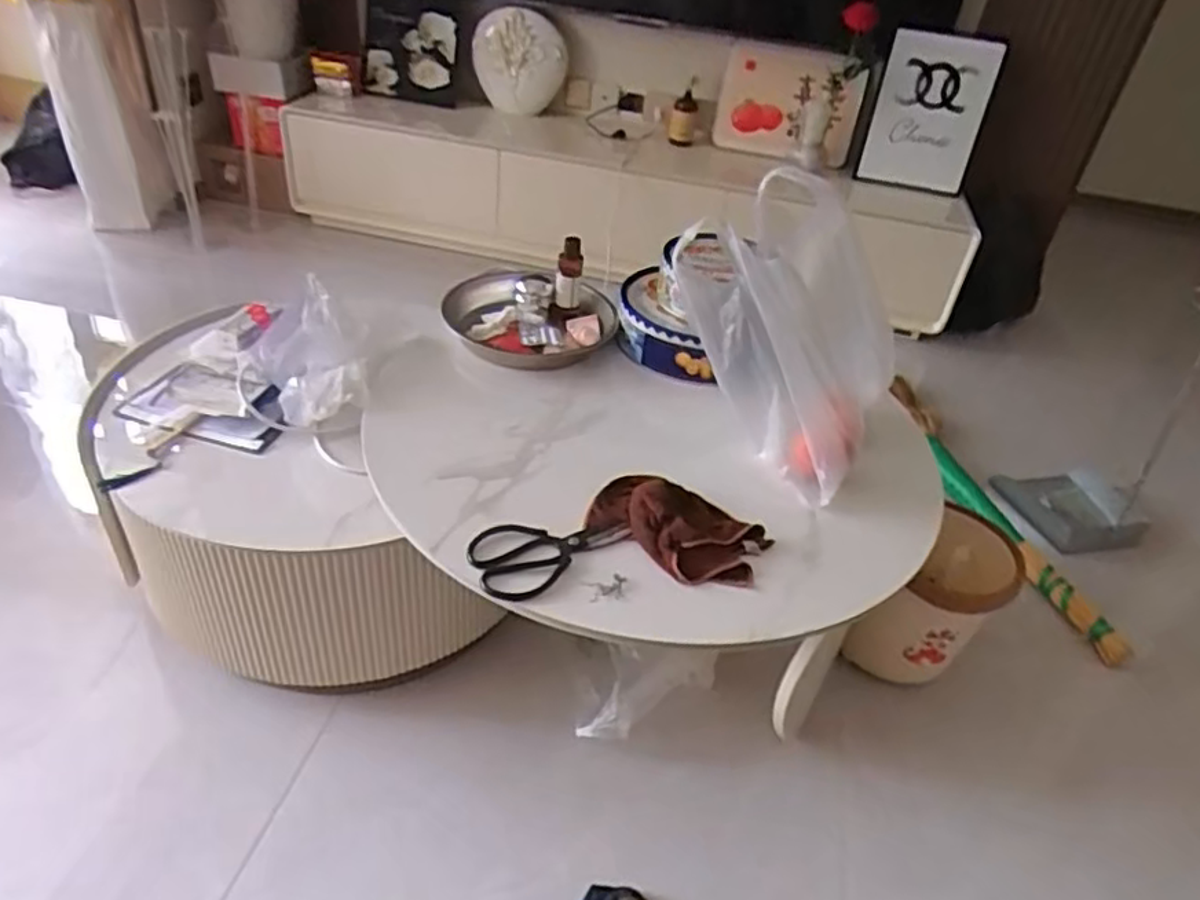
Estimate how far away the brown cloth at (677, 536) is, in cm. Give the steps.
Edge pixels: (592, 499), (752, 580)
Real size ≈ 20.9 cm
Size in the image = √((752 - 592)² + (580 - 499)²) = 179 px
Focal length ≈ 790 px
Depth = focal length · real size / size in the image = 790 · 20.9 / 179 = 92.2 cm
